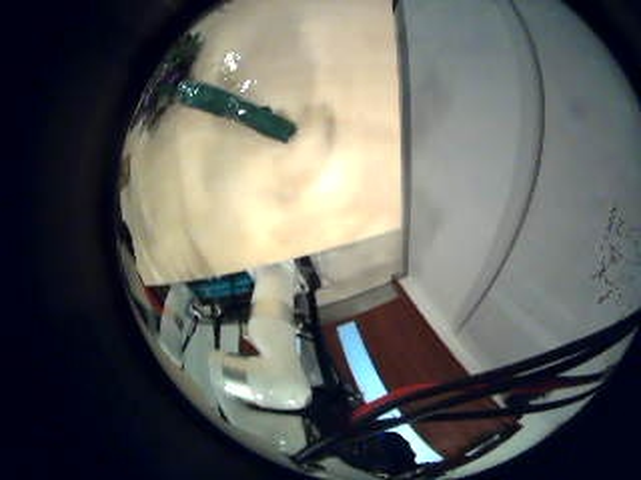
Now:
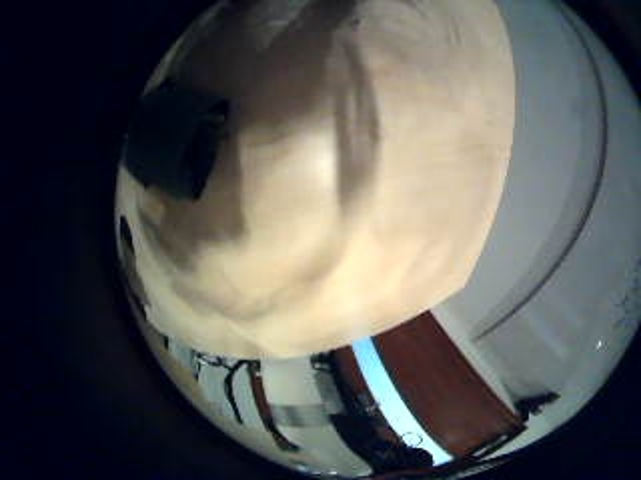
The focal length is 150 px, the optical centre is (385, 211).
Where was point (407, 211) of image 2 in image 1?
[342, 158]
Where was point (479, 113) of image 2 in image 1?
[371, 123]
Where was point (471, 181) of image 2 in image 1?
[372, 150]
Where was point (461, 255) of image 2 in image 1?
[381, 192]
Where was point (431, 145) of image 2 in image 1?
[348, 136]
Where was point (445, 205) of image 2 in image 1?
[359, 158]
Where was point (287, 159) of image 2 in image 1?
[308, 139]
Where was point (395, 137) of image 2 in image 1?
[336, 134]
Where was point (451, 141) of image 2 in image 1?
[357, 135]
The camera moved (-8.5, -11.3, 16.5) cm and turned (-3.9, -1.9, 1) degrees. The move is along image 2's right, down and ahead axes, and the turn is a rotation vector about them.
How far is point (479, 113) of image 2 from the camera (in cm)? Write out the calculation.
Match in image 1: (371, 123)
Lens distortion: too large to triangulate
Depth ≈ 7.9 cm
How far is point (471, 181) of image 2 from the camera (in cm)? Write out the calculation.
Match in image 1: (372, 150)
Lens distortion: too large to triangulate
Depth ≈ 10.5 cm
